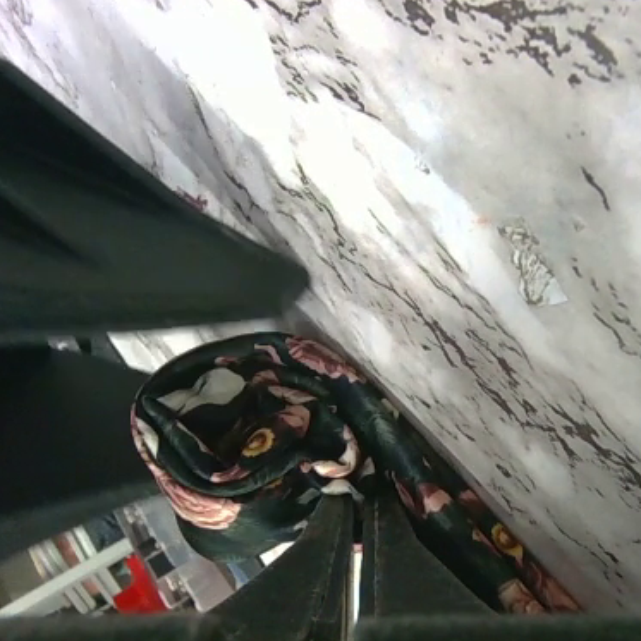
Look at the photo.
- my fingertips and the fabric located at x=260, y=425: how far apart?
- Distance is 3.1 centimeters.
